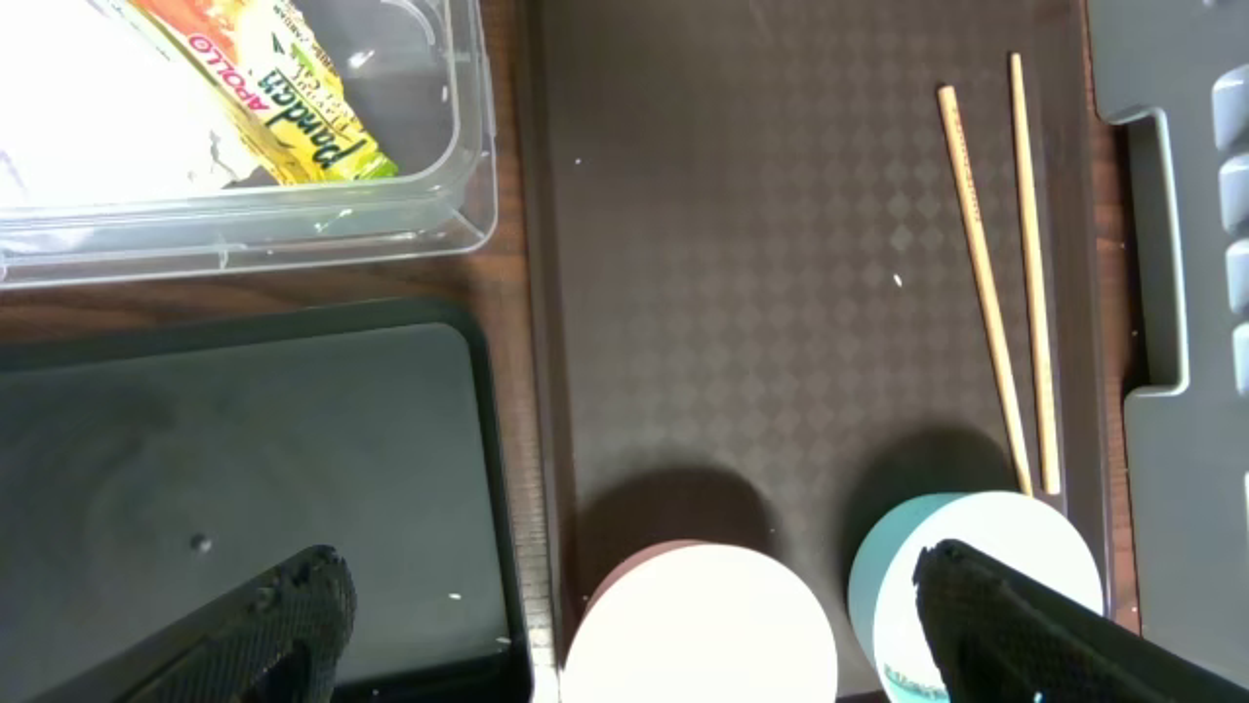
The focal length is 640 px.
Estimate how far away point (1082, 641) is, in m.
0.064
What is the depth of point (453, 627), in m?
0.289
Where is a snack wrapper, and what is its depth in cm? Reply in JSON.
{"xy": [244, 40], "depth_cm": 24.1}
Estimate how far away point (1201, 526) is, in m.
0.324
